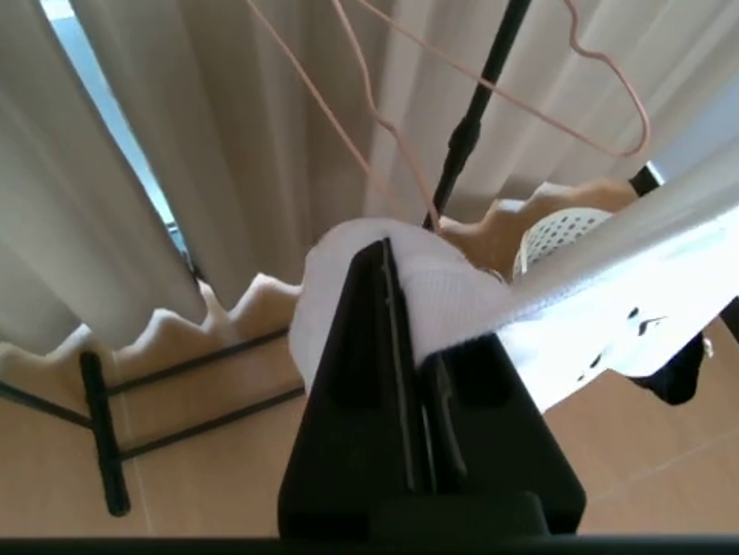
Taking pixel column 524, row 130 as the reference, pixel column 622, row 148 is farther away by 0.322 m.
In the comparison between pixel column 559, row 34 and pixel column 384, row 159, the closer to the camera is pixel column 559, row 34.
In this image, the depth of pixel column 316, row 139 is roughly 0.980 m.
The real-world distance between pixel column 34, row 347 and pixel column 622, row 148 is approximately 1.658 m.
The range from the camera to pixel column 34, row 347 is 1.191 m.
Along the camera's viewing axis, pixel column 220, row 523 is 1.154 m out.
